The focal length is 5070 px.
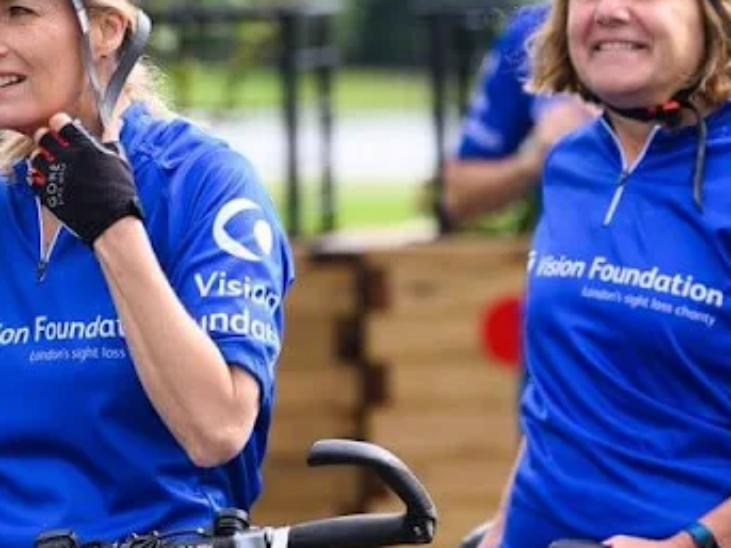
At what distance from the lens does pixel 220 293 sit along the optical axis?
272 inches

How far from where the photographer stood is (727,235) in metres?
7.66

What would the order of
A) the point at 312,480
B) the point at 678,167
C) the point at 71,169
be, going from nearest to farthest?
the point at 71,169 → the point at 678,167 → the point at 312,480

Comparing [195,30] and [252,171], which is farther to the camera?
[195,30]

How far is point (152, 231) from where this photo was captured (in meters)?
7.06

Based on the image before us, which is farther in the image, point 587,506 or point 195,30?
point 195,30

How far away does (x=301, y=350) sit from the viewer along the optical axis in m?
15.0

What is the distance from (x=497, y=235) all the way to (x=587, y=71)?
285 inches

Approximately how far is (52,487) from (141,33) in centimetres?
67

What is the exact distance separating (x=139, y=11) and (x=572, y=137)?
129cm

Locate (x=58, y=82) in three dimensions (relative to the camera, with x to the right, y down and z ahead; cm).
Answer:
(-43, -27, 705)

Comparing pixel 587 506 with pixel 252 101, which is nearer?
pixel 587 506

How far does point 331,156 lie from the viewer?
53.8 feet

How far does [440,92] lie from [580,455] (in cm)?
817

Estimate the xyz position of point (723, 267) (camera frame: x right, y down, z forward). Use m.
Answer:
(0.54, -0.01, 7.66)

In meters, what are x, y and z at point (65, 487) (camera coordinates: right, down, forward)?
(-0.41, 0.29, 6.98)

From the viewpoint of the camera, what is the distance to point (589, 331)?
309 inches

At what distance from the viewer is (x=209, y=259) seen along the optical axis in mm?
6969

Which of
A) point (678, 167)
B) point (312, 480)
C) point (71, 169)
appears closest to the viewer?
point (71, 169)

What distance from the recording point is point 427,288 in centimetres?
1483

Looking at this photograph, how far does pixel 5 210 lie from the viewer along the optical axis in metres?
7.26

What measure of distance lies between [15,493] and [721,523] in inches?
43.7

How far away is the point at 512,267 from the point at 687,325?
7.09 m
